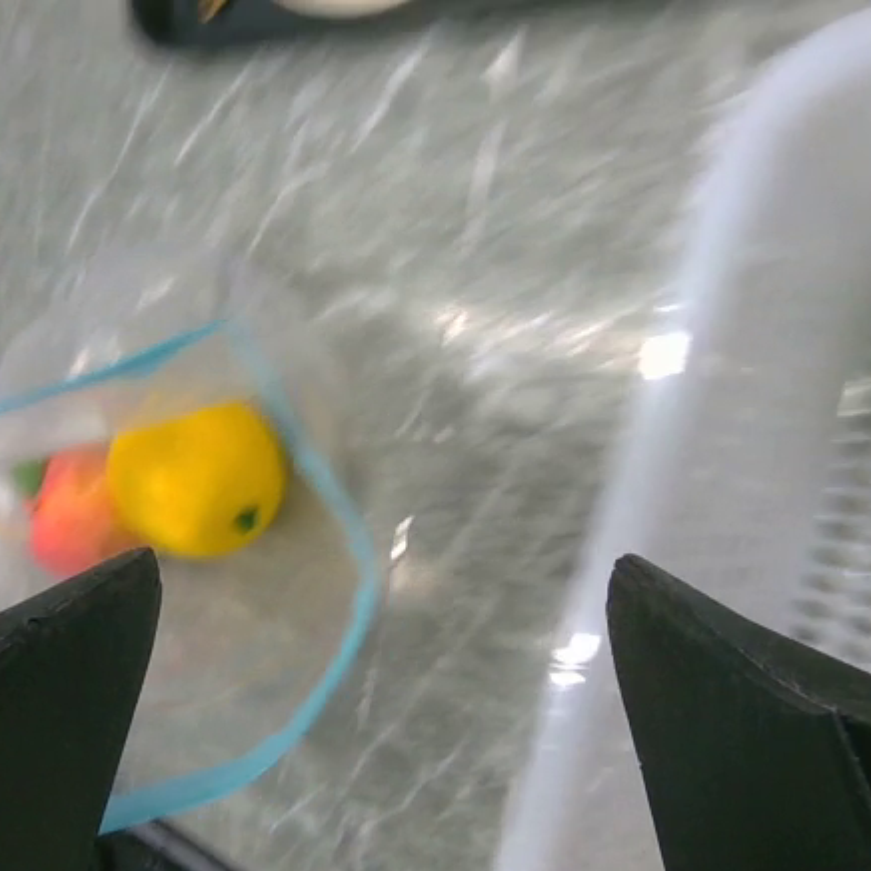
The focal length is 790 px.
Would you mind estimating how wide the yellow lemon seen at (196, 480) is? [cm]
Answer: 7.7 cm.
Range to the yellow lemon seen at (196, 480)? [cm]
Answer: 33.9 cm.
